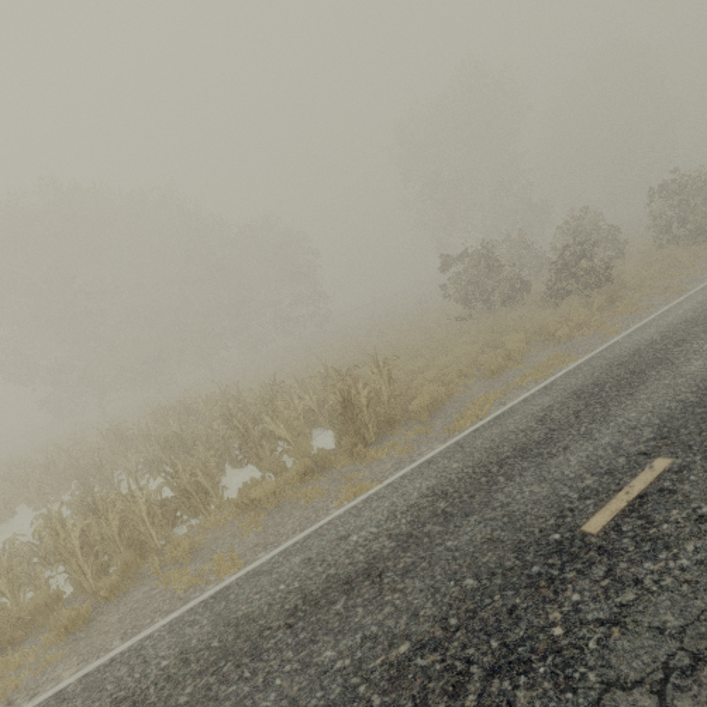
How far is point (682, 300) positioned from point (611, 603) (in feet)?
40.4

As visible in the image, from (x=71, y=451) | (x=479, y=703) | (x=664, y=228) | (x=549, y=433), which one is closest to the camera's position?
(x=479, y=703)

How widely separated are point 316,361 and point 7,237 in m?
23.2

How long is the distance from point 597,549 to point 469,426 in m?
5.08

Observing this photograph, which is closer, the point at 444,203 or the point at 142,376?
the point at 142,376

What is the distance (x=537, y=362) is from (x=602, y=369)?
98.9 inches

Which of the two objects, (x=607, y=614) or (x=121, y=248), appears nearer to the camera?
(x=607, y=614)

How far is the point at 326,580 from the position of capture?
548 centimetres

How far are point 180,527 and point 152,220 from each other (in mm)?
32066

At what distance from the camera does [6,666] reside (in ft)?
20.1

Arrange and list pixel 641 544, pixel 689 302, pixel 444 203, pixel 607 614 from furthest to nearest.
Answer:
pixel 444 203
pixel 689 302
pixel 641 544
pixel 607 614

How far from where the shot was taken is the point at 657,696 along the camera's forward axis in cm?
306

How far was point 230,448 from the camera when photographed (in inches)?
497

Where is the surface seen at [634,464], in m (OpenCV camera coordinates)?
(3.58, 1.45, 5.92)

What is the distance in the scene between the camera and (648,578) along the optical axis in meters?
4.07

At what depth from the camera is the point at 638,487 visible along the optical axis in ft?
17.7

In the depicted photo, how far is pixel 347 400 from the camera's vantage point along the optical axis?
34.6ft

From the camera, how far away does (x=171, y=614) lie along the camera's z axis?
233 inches

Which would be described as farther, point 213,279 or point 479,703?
point 213,279

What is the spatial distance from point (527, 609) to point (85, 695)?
5.07 meters
